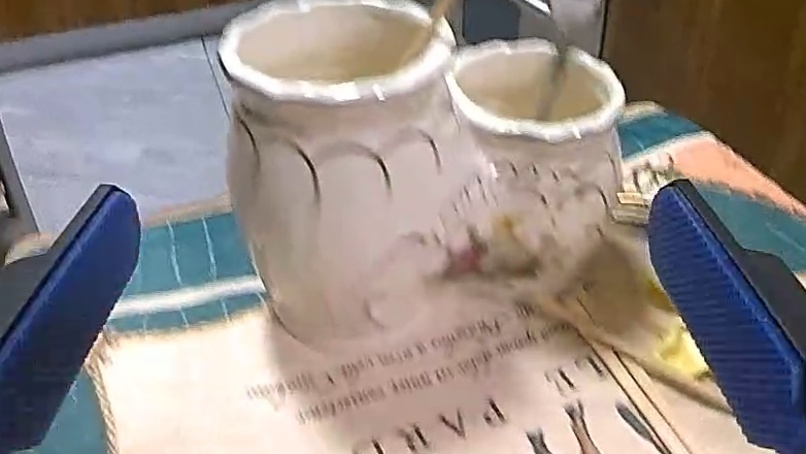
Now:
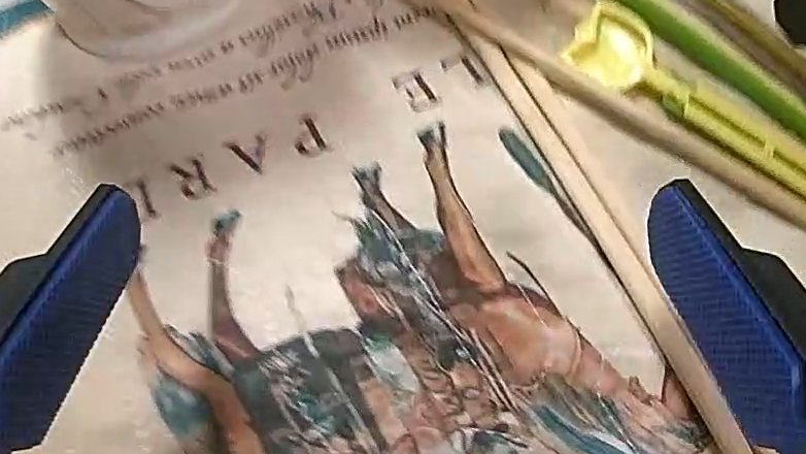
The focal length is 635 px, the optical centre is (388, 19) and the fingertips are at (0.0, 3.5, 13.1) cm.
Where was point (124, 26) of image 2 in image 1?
[352, 332]
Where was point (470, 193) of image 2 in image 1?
[601, 444]
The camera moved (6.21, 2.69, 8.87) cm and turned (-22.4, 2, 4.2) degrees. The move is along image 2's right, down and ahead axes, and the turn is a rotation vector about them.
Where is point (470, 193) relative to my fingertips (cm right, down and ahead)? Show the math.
Same point in image 1: (601, 444)
Lens distortion: too large to triangulate
Depth by eye ≈ 15.4 cm
Right of the camera ≈ 2.0 cm
Down from the camera ≈ 4.4 cm
Offset = (right, down, depth) - fingertips = (2.0, 4.4, 15.4) - (0.0, 3.5, 13.1) = (2.0, 0.9, 2.3) cm
Would closing now pinch that exact spot? no
